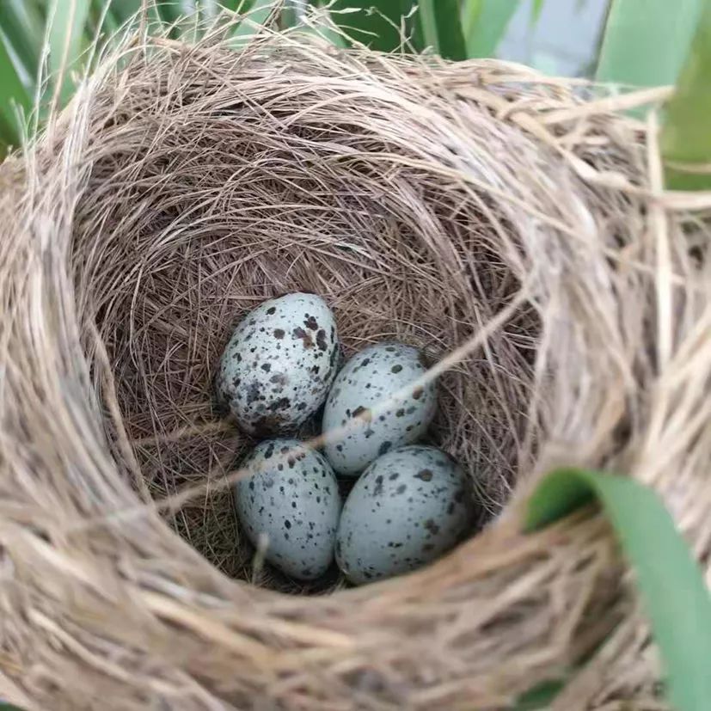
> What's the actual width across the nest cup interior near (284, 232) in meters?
0.065
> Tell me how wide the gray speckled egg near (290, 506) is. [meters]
0.014
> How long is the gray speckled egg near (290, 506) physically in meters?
0.020
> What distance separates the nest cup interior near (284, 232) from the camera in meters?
0.164
